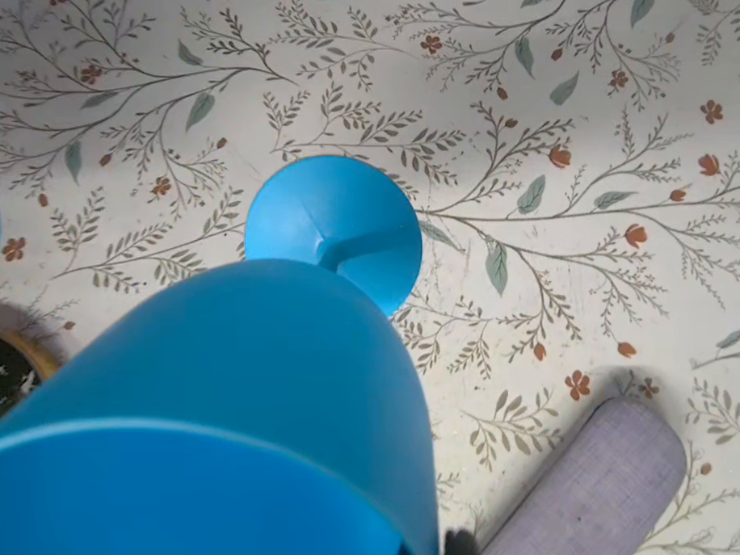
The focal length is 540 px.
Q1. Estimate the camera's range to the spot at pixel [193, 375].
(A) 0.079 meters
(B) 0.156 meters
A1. (A)

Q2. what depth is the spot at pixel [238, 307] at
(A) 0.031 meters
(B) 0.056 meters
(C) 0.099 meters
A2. (C)

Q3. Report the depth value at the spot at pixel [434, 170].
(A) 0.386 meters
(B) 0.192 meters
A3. (A)

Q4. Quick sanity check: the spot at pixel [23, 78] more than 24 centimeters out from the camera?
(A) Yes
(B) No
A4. (A)

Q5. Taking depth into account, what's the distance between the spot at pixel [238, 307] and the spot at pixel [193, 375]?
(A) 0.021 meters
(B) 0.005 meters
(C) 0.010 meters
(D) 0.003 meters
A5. (A)

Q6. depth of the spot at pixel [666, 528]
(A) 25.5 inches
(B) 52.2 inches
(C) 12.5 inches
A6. (C)

